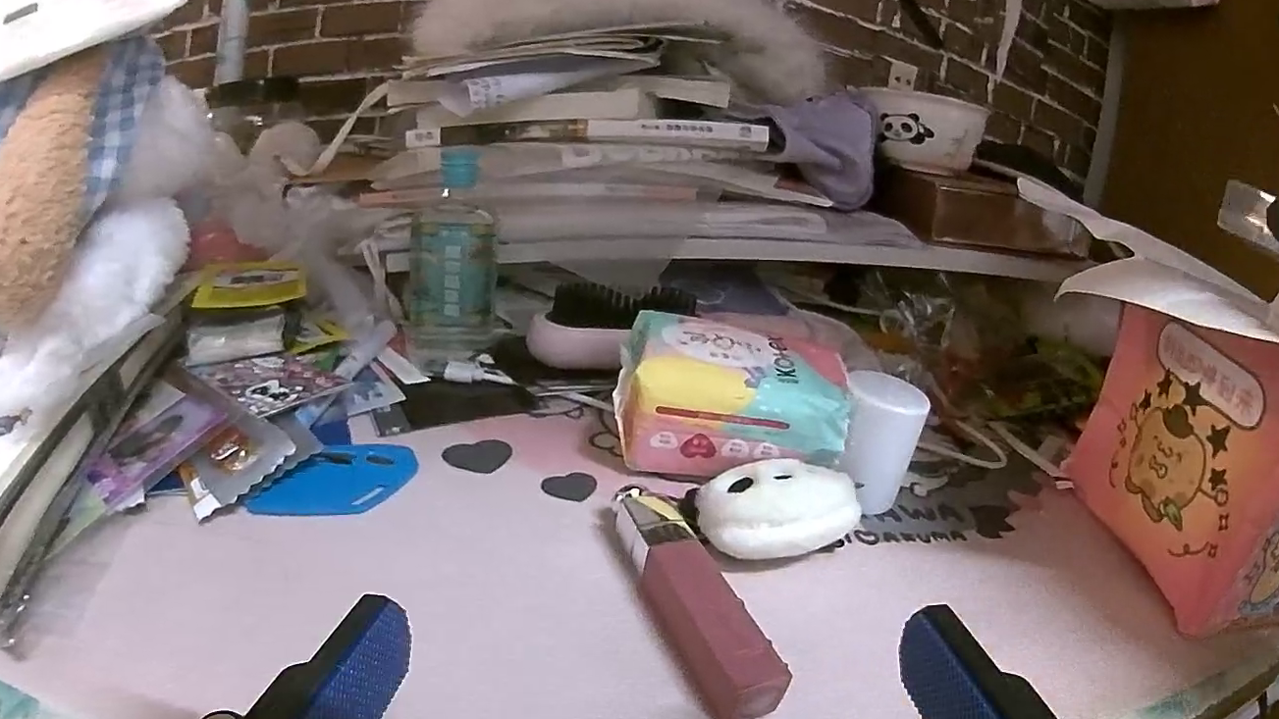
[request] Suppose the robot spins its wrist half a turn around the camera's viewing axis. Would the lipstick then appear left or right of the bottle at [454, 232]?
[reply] Left
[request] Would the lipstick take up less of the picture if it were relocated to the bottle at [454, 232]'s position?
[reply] Yes
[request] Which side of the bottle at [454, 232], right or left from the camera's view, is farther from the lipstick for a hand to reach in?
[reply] Left
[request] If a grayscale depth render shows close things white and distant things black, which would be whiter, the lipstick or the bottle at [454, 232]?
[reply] The lipstick
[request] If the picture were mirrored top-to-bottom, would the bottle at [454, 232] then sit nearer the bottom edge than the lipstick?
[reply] Yes
